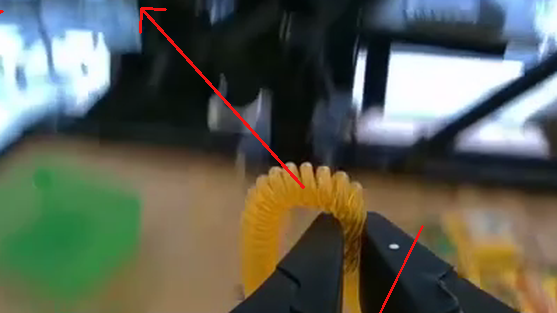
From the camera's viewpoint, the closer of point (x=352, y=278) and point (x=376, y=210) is point (x=352, y=278).
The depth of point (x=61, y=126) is 65.4 cm.
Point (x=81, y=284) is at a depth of 41.4 cm.
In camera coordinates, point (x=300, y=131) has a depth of 54.9 cm.
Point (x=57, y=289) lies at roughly 41.2 cm from the camera.
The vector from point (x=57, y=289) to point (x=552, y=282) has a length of 44.6 cm.
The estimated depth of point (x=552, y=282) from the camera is 39.7 cm.
